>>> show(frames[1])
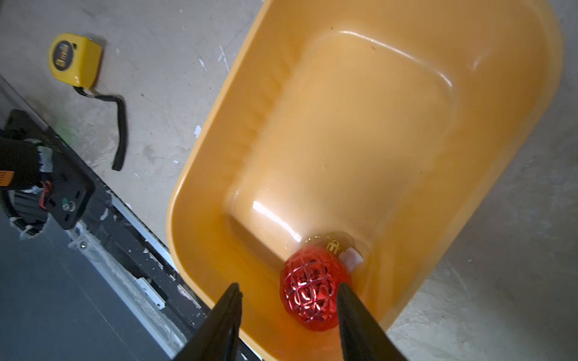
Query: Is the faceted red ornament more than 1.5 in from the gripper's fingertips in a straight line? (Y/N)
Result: Y.
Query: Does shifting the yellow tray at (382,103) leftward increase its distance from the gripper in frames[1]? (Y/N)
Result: N.
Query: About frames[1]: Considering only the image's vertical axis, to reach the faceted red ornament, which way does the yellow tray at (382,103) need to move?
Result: Down.
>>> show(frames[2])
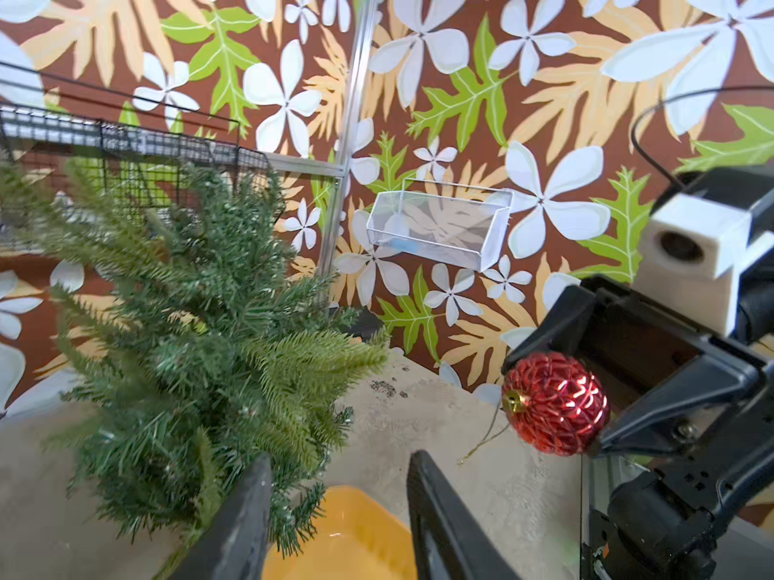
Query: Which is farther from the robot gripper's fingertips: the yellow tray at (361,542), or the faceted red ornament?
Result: The yellow tray.
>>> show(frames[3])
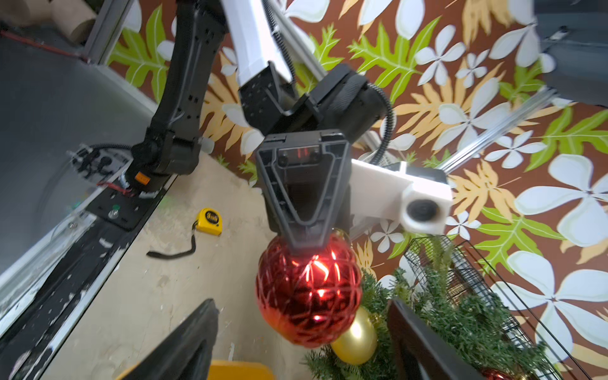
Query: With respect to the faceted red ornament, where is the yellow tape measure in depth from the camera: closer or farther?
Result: Farther.
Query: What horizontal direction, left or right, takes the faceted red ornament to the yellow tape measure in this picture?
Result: Left.
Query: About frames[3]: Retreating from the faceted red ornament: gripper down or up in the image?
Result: Down.
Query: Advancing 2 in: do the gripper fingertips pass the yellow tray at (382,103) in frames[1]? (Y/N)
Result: N.
